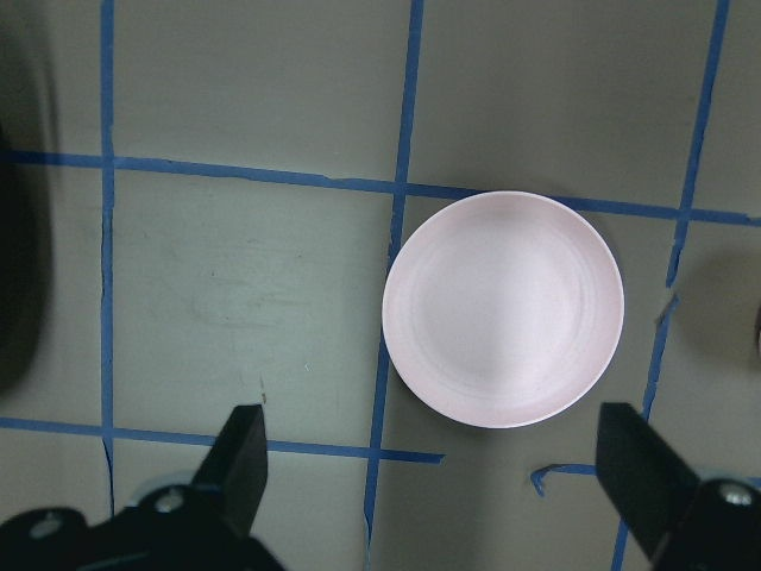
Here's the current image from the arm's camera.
The span of the plate seen at <503, 294> from edge to edge is 197 mm.
